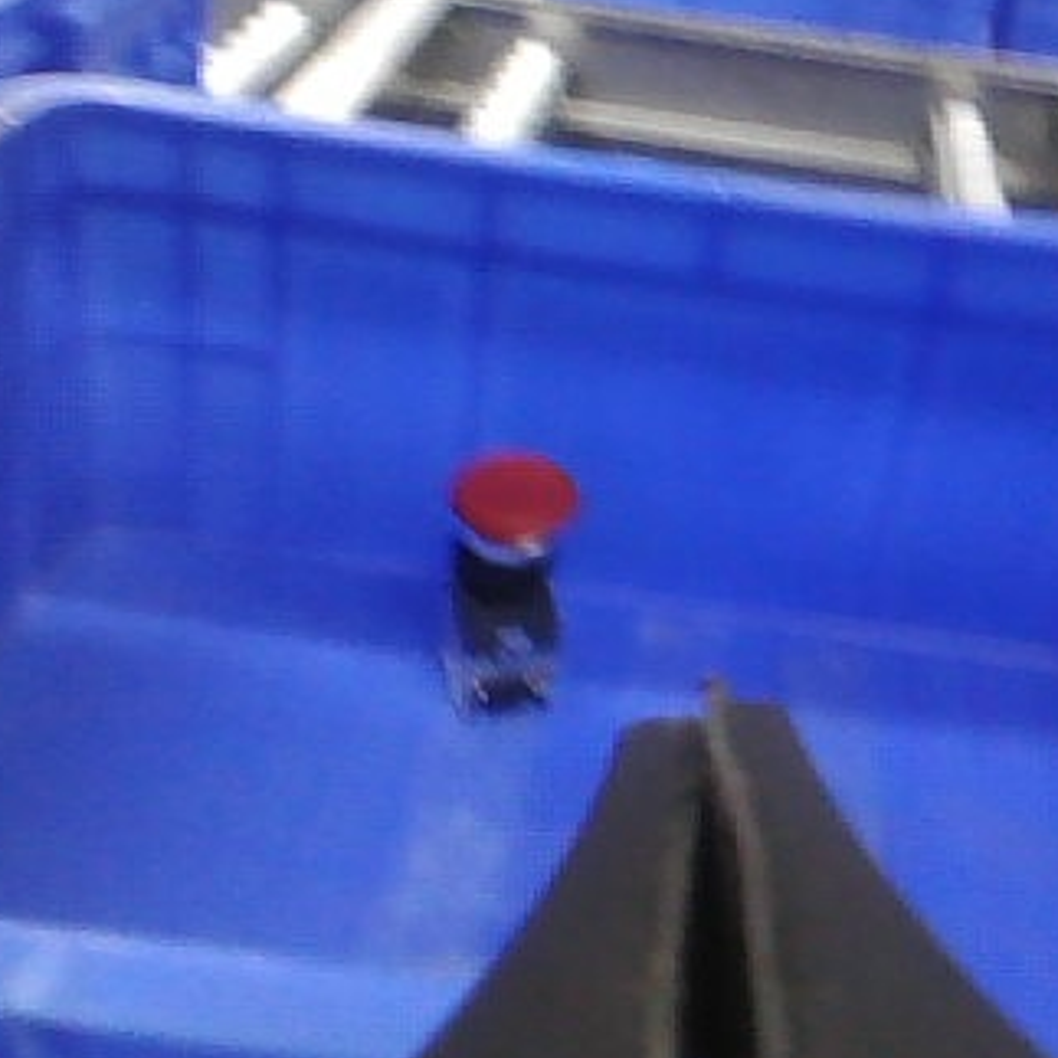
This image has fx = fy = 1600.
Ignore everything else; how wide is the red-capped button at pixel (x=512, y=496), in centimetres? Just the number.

3.5

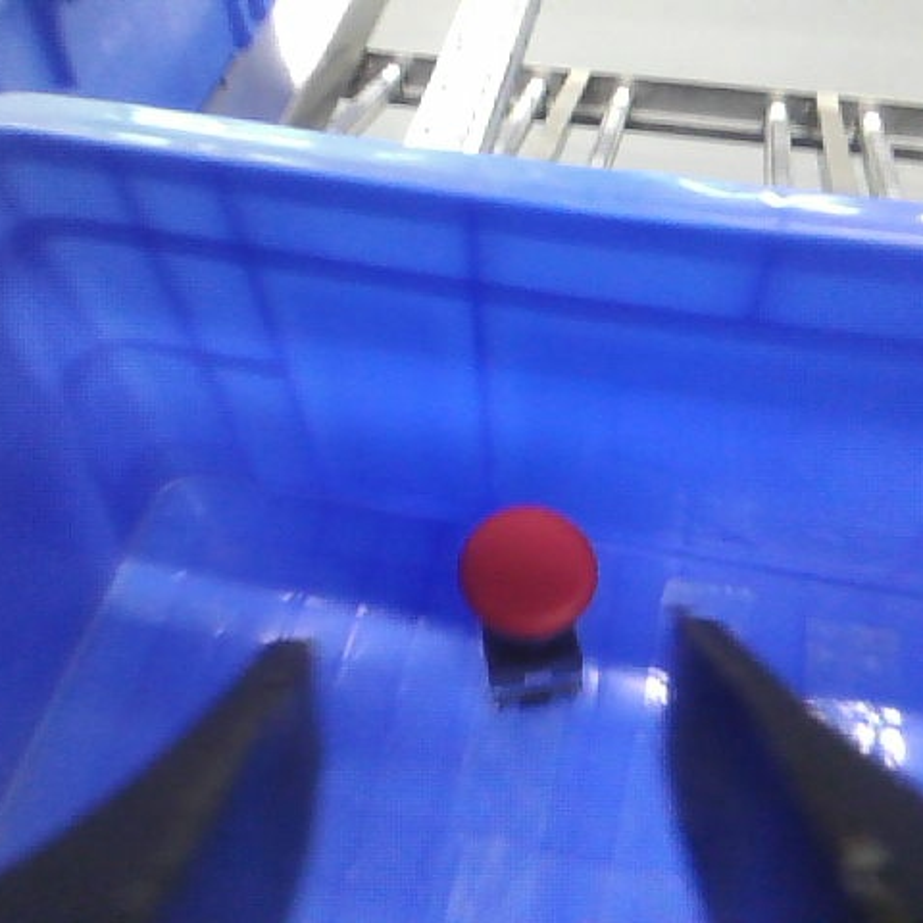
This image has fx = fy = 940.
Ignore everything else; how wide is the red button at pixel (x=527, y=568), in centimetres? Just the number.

3.5

